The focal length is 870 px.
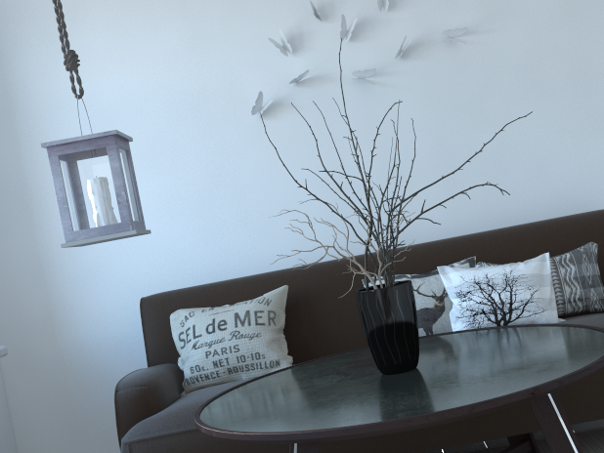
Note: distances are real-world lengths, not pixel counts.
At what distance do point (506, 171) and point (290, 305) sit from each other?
1.16 metres

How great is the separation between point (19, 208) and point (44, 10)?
912mm

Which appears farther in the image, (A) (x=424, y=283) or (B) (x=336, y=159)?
(B) (x=336, y=159)

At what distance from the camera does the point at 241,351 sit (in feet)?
11.4

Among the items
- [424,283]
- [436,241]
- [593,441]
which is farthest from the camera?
[436,241]

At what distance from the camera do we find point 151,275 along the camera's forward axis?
13.2 ft

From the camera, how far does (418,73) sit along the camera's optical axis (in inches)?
155

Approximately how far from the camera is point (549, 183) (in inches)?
153

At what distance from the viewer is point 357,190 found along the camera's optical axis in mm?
3958

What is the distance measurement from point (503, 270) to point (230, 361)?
115 cm

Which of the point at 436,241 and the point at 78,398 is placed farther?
the point at 78,398

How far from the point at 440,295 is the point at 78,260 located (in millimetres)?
1697

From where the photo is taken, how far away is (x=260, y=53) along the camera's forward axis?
398 centimetres

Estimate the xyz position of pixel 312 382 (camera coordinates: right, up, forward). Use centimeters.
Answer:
(3, -50, 278)

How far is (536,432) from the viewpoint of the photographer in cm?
346

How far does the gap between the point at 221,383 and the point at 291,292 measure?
499 millimetres

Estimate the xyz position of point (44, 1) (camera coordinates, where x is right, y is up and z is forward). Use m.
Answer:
(-1.17, 1.02, 4.06)

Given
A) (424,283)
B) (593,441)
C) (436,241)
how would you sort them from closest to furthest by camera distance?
1. (593,441)
2. (424,283)
3. (436,241)

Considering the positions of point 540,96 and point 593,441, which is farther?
point 540,96

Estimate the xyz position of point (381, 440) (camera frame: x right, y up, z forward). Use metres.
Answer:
(0.28, -0.74, 2.97)

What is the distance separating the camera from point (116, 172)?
2653mm

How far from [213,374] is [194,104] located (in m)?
1.27

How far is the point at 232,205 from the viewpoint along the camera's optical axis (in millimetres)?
4002
